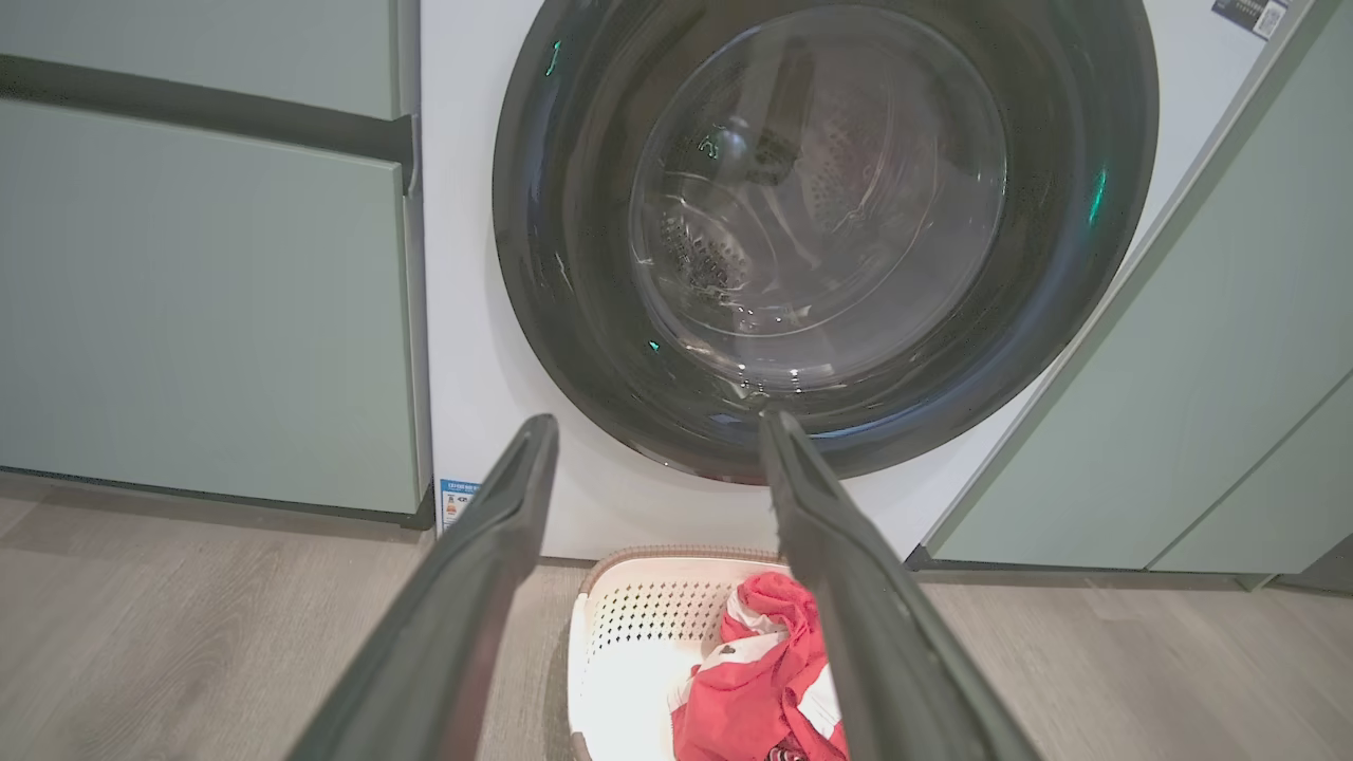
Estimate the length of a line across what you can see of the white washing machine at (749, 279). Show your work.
Actual size: about 55.8 cm
Endpoints: (426, 279), (1110, 279)
Size in the image = 1110 - 426 = 684 px
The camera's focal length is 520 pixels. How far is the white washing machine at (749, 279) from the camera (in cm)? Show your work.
Depth = focal length * actual size / size in the image = 520 * 55.8 / 684 = 42.4 cm
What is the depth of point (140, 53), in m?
0.32
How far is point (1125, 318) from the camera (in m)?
0.50
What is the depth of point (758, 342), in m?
0.51
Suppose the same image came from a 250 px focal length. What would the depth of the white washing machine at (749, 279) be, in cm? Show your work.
Depth = focal length * actual size / size in the image = 250 * 55.8 / 684 = 20.4 cm
